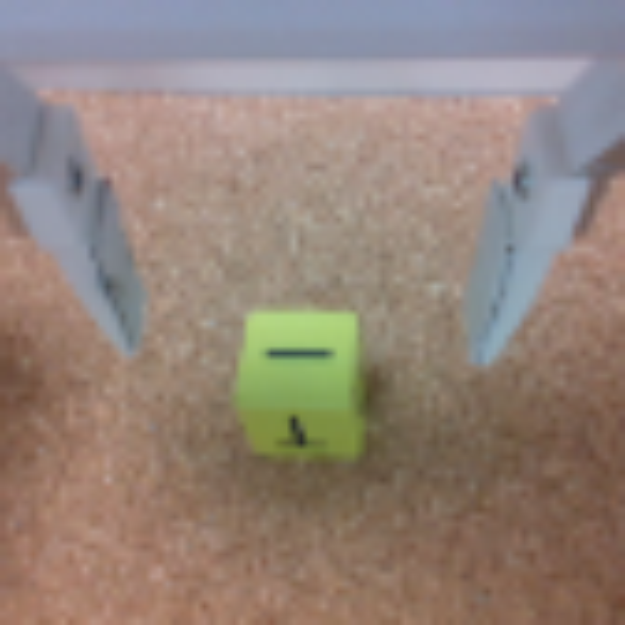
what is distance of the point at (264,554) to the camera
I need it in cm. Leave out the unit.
23.4

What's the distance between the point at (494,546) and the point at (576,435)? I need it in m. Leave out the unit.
0.045

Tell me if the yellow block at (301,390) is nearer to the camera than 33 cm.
Yep.

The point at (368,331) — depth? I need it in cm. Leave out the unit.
27.1

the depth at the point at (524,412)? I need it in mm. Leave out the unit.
249

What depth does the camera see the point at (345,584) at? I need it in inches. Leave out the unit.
8.9

